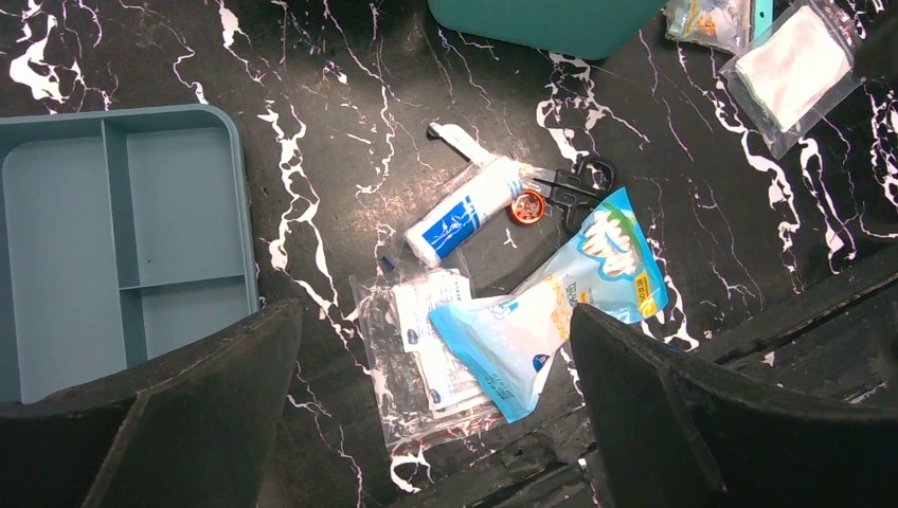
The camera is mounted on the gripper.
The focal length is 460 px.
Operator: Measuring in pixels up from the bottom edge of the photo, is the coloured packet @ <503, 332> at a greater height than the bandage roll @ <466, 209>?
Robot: no
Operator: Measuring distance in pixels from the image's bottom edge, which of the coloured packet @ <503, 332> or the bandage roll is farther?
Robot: the bandage roll
